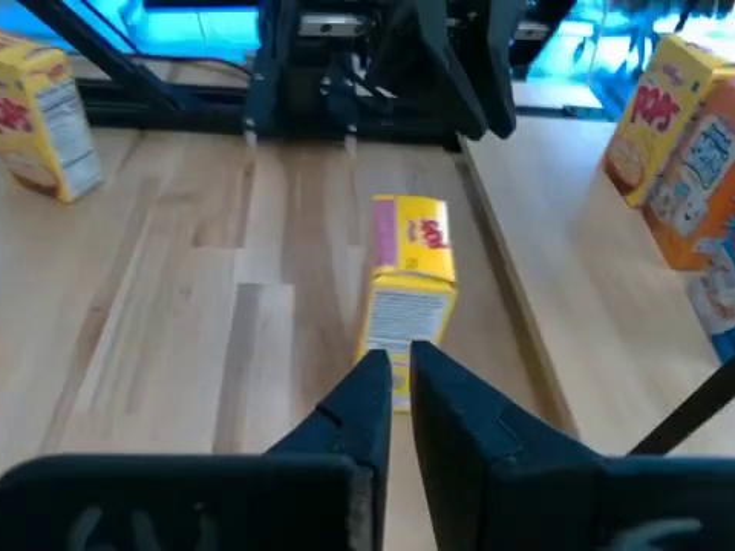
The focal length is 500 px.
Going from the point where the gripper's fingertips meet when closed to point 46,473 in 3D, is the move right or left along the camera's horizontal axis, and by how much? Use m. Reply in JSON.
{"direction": "left", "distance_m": 0.030}

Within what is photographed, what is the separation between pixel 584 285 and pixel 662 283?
63mm

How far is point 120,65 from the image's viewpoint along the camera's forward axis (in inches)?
18.75

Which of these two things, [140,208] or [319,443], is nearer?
[319,443]

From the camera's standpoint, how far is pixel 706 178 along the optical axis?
0.354 m

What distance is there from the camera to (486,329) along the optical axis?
1.258 feet

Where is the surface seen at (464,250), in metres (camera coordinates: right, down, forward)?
(0.087, -0.023, 0.446)

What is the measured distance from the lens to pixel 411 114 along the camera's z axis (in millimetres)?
572

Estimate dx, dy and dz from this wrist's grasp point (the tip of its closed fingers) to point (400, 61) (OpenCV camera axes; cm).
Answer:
(1.1, -13.9, 16.9)

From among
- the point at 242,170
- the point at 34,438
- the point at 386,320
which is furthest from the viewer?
the point at 242,170

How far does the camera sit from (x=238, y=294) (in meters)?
0.379

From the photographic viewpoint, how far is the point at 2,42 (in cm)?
35.9

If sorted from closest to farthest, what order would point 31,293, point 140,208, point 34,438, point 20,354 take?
point 34,438 < point 20,354 < point 31,293 < point 140,208

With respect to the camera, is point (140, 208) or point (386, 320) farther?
point (140, 208)

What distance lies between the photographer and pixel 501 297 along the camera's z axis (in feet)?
1.343

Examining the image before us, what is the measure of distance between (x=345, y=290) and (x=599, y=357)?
0.187m

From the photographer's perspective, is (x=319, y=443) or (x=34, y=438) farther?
(x=34, y=438)

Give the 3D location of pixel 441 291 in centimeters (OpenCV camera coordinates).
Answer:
(3.6, 0.8, 24.4)

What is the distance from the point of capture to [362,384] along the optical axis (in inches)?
3.19

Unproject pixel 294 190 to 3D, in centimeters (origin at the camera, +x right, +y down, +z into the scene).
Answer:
(-7.1, -8.2, 48.0)

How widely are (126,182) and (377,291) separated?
33.1 cm

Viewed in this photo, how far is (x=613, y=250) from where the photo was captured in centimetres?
39.4

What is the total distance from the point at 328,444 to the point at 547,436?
2.9cm

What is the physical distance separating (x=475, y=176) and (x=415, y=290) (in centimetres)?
25.1

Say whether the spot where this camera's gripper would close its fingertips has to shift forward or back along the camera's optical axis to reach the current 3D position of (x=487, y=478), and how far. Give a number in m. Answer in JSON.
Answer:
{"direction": "back", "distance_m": 0.051}

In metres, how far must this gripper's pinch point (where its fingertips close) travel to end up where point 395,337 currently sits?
0.162

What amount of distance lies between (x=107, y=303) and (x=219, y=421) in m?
0.133
